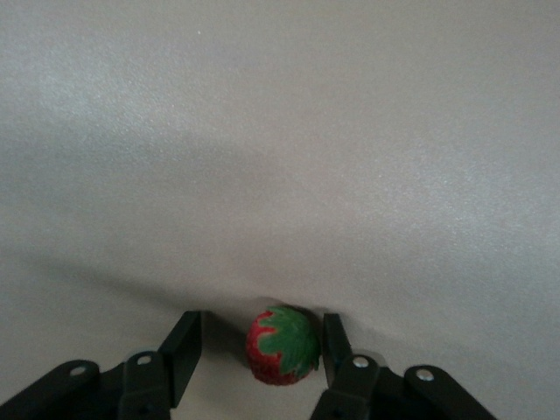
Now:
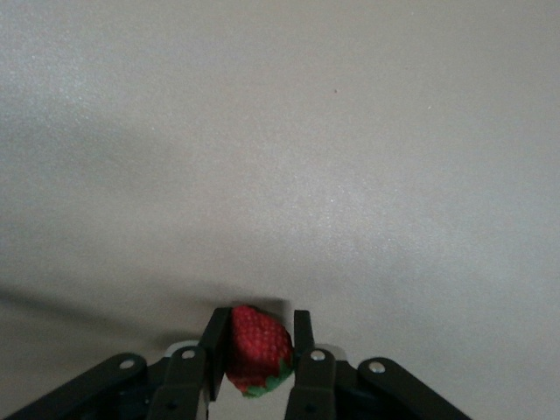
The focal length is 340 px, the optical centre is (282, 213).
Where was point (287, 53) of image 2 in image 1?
[505, 67]
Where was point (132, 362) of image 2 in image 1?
on the gripper
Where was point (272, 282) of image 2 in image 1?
[496, 303]
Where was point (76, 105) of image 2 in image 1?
[312, 147]
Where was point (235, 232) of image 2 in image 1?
[457, 253]
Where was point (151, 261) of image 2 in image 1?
[379, 284]
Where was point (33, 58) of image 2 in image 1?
[278, 111]
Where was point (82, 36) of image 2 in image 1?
[315, 85]
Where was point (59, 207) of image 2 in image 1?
[301, 239]
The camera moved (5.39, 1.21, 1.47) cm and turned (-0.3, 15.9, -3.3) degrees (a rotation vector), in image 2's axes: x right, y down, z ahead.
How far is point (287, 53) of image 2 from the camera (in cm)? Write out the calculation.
Same point in image 1: (505, 67)
Lens distortion: small
Without the rotation = (505, 67) rotated by (0.3, -15.9, 3.3) degrees = (395, 92)
Shift in x = 395 - 287 = 108 px
Pixels from centre = 395 - 282 = 113 px
Depth = (focal length × move right - pixels from centre × move ahead) / shift = (340 × 5.39 - 113 × 1.47) / 108 = (1832.6 - 166.11) / 108 = 1666.49 / 108 = 15.4 cm
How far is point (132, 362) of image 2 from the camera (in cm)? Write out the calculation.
Same point in image 1: it moves with the camera, so can't triangulate
Depth ≈ 11.0 cm
